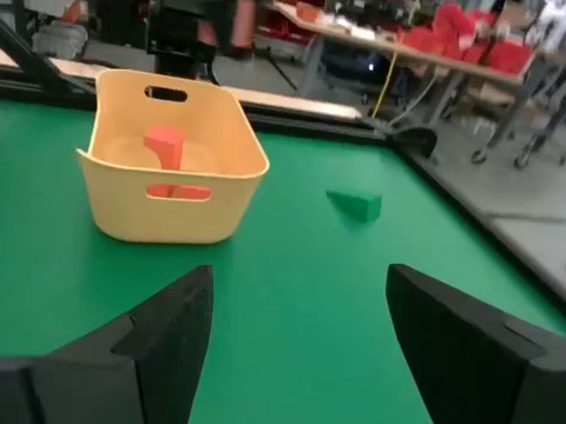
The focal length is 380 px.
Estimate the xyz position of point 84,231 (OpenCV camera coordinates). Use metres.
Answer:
(-0.159, 0.016, 0.296)

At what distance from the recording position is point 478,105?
12.098ft

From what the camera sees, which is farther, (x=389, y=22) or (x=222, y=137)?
(x=389, y=22)

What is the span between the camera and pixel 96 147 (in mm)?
318

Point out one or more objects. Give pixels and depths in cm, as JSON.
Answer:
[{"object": "lone small green block", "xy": [356, 203], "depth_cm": 42.9}]

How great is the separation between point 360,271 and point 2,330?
0.276m

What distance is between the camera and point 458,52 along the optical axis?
244.0 cm

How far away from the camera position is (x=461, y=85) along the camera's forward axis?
365.2 cm

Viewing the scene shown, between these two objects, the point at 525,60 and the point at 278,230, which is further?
the point at 525,60

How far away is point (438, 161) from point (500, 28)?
98.0 centimetres

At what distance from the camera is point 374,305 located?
1.072 feet

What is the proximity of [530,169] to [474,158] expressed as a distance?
0.623 meters

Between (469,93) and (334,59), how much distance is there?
1.614m

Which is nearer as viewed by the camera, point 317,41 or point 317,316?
point 317,316

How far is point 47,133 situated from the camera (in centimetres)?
39.0

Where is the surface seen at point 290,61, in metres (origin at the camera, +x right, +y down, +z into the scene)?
(0.070, -1.438, 3.670)

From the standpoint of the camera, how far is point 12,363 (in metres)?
0.034

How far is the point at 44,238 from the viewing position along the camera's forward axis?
27.9 cm
